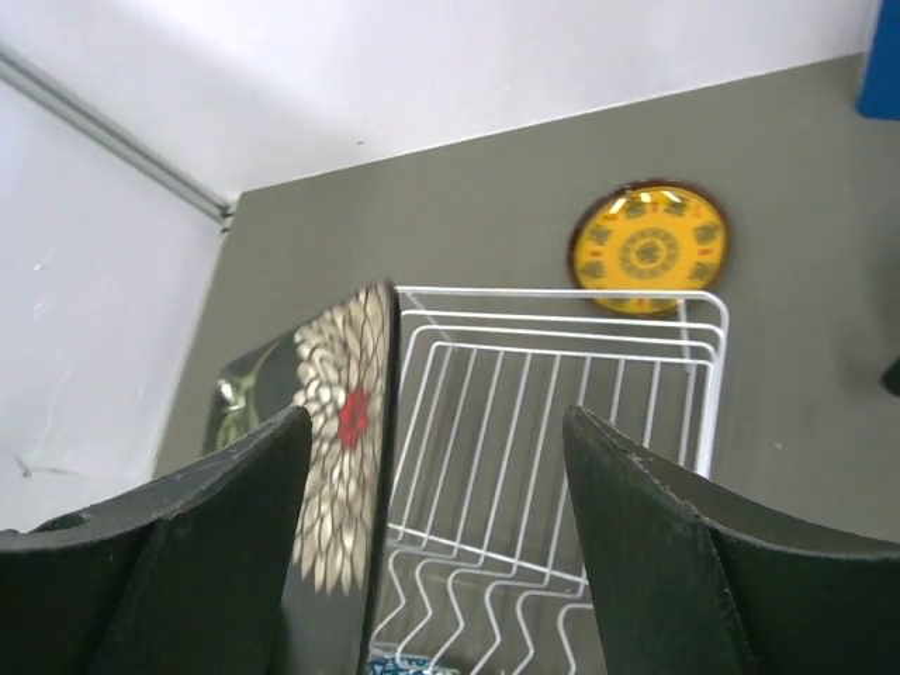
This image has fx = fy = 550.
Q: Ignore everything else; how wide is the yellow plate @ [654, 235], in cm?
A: 14.5 cm
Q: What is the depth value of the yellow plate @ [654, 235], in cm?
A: 53.8 cm
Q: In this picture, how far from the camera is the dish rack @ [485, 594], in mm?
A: 484 mm
